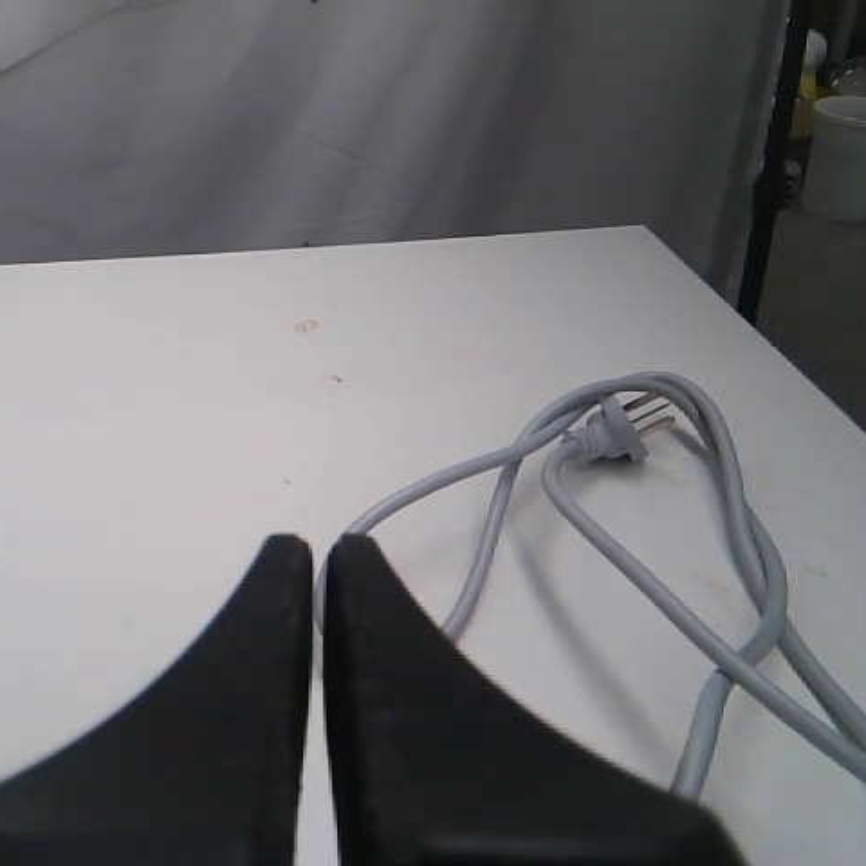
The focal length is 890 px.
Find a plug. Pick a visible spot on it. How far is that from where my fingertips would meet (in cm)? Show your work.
Where the fingertips would meet: pixel (318, 642), depth ≈ 12.0 cm
Plug: pixel (616, 432), depth ≈ 41.8 cm
Forward = object depth - fingertip depth = 41.8 - 12.0 = 29.8 cm
Right of the fingertips ≈ 14.3 cm
Down from the fingertips ≈ -1.5 cm
Total distance = sqrt(forward^2 + right^2 + down^2) = sqrt(29.8^2 + 14.3^2 + (-1.5)^2) = 33.1 cm
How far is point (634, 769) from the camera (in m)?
0.301
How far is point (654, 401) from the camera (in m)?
0.463
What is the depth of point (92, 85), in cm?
87.2
